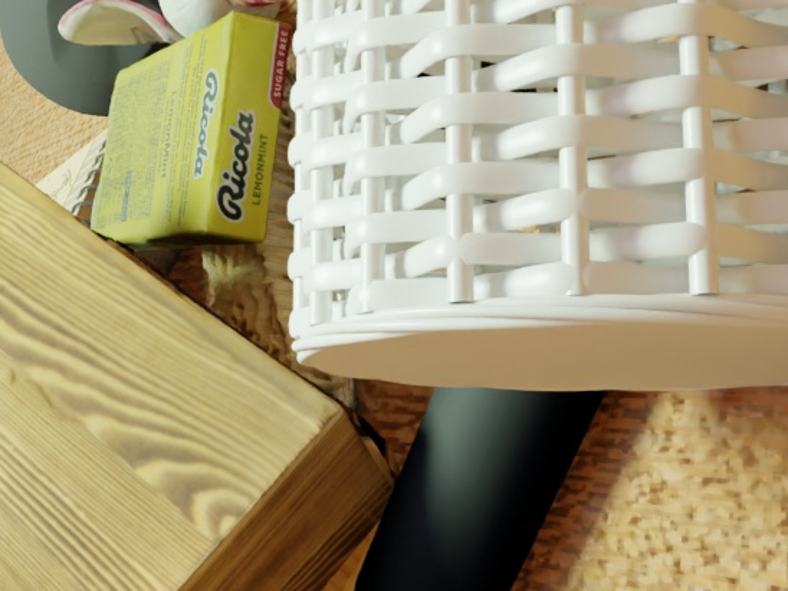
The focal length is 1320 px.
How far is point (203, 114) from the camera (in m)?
0.747
